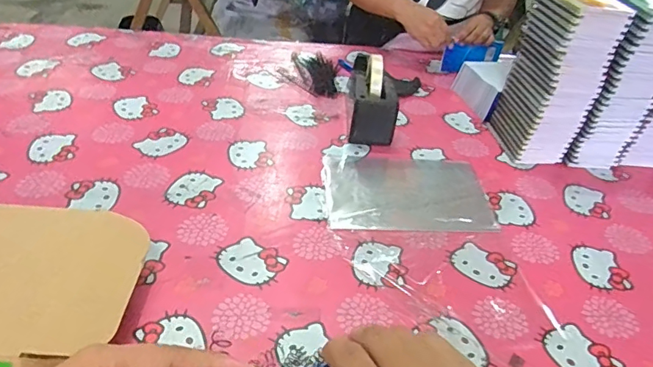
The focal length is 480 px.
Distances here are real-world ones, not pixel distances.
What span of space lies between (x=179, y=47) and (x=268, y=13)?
148.0 centimetres

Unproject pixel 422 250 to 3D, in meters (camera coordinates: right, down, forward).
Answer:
(0.135, 0.096, 0.687)

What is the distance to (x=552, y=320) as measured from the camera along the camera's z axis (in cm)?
61.7

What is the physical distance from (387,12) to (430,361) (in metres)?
1.090

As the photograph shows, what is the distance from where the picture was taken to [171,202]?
72.3 centimetres

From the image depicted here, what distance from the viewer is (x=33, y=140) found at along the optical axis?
2.656 feet

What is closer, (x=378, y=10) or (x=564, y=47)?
(x=564, y=47)

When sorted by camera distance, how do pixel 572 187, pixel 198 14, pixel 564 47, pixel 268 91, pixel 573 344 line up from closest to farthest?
pixel 573 344 → pixel 564 47 → pixel 572 187 → pixel 268 91 → pixel 198 14

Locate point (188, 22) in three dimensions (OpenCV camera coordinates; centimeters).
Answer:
(-69.5, -81.2, 244.7)

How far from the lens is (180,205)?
2.365 feet

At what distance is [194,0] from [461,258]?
6.976 feet

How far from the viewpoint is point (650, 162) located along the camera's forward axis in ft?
2.990

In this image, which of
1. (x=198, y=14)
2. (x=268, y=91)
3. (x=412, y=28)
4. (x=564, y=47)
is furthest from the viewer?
(x=198, y=14)

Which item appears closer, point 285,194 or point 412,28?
point 285,194

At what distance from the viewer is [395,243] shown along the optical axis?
69.4 centimetres

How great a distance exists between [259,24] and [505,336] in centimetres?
223.2

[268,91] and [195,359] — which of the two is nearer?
[195,359]

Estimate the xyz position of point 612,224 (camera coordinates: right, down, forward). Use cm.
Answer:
(45.9, 6.5, 77.8)

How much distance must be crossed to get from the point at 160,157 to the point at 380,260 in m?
0.405

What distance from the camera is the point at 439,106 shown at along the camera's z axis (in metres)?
1.030

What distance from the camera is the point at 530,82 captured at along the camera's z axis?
828 millimetres

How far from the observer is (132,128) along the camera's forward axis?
33.91 inches

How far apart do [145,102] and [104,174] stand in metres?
0.225
